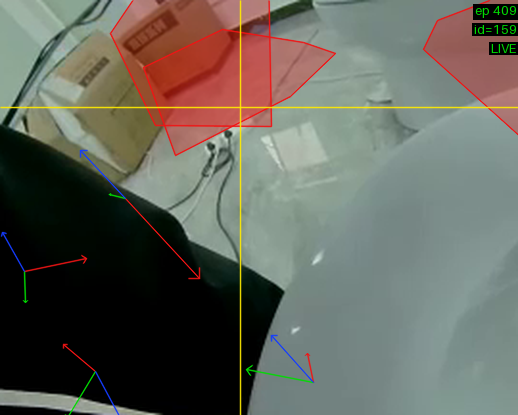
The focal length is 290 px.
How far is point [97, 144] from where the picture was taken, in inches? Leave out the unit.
52.3

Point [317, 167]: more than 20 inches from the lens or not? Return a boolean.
true

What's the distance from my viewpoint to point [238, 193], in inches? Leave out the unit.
35.9

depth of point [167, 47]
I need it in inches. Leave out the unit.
65.7

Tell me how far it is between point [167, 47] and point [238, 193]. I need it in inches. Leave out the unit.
49.1

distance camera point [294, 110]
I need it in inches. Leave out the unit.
41.8

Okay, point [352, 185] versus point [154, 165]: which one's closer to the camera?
point [352, 185]

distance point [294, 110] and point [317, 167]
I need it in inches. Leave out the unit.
13.7

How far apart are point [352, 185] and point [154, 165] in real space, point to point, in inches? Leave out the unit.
38.5

